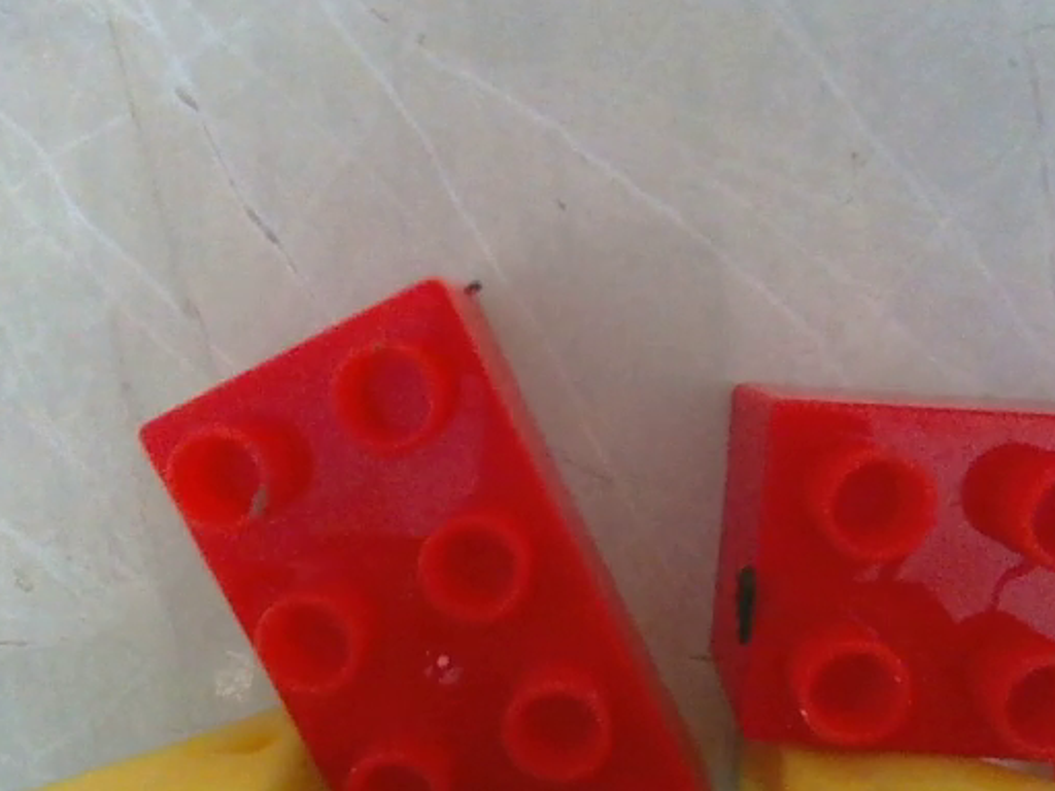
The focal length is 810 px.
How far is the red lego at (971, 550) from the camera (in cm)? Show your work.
Real size ≈ 3.0 cm
Endpoints: (954, 753), (983, 411)
Size in the image = √((983 - 954)² + (753 - 411)²) = 343 px
Distance from the camera = focal length · real size / size in the image = 810 · 3.0 / 343 = 7.1 cm
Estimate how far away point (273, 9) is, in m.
0.09
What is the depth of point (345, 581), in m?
0.07
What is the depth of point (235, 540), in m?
0.07
